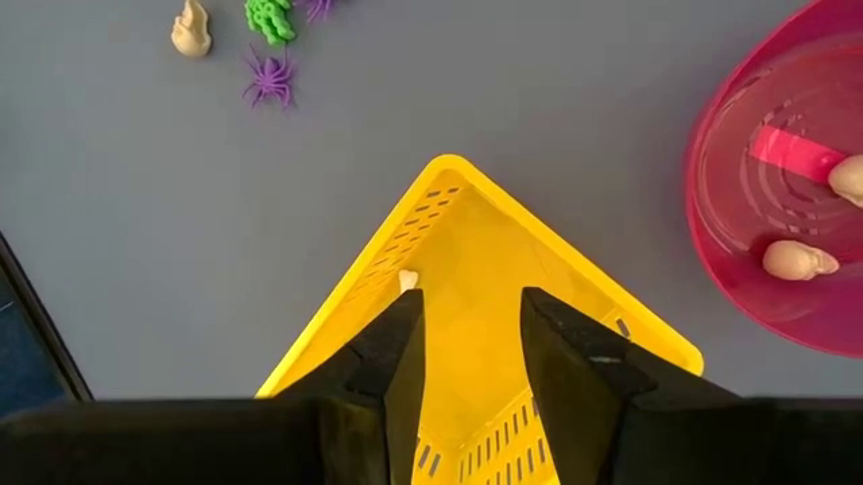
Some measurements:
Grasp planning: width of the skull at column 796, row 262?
About 14 mm
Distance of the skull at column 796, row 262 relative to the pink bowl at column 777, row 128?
About 51 mm
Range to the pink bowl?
About 164 mm
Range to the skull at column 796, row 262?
About 162 mm
